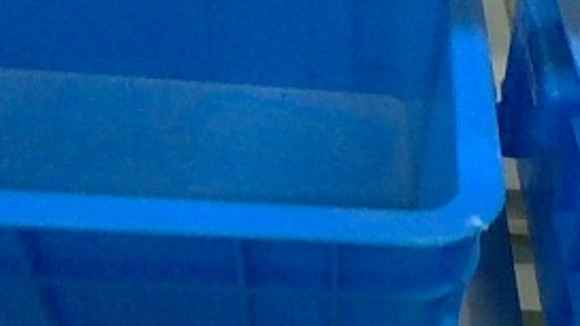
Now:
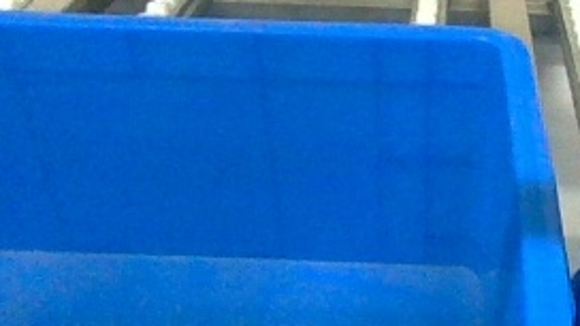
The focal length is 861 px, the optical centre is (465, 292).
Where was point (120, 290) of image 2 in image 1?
[50, 106]
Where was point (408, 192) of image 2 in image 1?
[337, 17]
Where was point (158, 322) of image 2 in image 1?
[91, 136]
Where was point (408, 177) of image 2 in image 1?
[337, 2]
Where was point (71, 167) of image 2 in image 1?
out of view
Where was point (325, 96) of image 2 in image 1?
out of view
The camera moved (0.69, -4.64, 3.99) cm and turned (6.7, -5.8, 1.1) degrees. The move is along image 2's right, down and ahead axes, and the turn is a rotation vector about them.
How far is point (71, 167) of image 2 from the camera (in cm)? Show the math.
In image 1: out of view, so can't triangulate
Depth: about 49.9 cm
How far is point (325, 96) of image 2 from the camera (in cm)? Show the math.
In image 1: out of view, so can't triangulate
Depth: about 46.6 cm
